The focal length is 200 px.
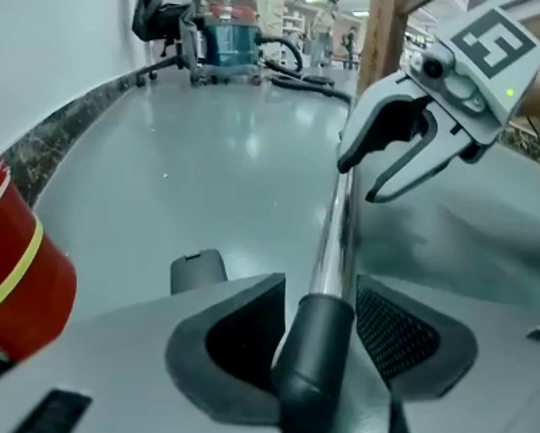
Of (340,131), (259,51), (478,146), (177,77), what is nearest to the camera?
(478,146)

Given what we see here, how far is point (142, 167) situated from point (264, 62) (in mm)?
1321

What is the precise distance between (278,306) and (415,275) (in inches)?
6.59

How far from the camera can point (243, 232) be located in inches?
9.42

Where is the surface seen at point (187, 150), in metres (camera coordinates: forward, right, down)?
(0.396, -0.170, -0.127)

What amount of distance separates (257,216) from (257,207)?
17 mm

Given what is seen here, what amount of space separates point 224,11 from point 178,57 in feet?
1.94

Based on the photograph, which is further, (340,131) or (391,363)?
(340,131)

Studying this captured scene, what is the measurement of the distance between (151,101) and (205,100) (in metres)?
0.26

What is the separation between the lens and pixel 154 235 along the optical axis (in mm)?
237

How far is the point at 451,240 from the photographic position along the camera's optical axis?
20.2 cm

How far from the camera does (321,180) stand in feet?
1.03

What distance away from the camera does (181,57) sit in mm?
1188

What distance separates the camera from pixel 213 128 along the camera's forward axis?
0.49 m

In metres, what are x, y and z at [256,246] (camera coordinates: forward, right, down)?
(0.225, -0.015, 0.032)

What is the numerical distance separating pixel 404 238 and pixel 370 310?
0.18 meters

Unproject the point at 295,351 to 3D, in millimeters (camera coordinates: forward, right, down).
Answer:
(96, 10, 69)

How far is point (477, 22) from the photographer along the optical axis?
0.189ft

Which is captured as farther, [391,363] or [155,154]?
[155,154]

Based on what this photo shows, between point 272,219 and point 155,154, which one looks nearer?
point 272,219

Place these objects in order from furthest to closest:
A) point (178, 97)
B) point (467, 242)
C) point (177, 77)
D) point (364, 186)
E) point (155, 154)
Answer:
point (177, 77), point (178, 97), point (155, 154), point (364, 186), point (467, 242)

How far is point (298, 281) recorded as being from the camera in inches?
7.57

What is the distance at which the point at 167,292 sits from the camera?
18.8 centimetres
